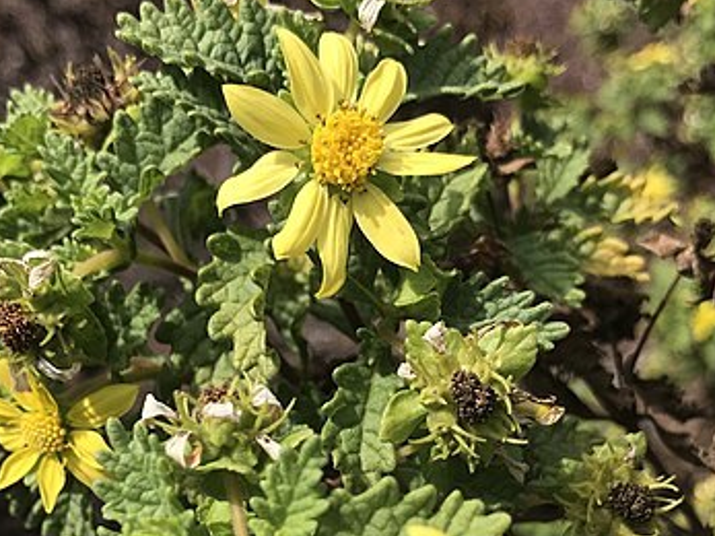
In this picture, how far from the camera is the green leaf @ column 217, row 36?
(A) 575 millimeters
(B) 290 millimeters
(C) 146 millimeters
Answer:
B
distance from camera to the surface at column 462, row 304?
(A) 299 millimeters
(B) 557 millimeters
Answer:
A
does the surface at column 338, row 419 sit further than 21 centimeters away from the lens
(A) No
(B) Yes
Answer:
B
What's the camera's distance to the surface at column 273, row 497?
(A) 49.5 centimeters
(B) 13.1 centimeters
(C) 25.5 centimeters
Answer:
C
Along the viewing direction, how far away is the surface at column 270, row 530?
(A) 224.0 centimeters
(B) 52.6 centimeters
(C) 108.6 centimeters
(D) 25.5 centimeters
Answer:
D
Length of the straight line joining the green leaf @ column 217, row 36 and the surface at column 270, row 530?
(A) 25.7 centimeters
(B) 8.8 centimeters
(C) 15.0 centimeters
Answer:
B
